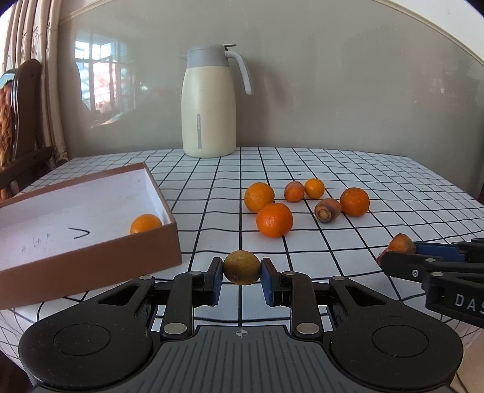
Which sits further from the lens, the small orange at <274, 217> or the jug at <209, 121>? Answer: The jug
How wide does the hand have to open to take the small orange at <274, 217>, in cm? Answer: Around 4.0 centimeters
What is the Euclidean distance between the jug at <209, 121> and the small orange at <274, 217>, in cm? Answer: Around 33.4 centimeters
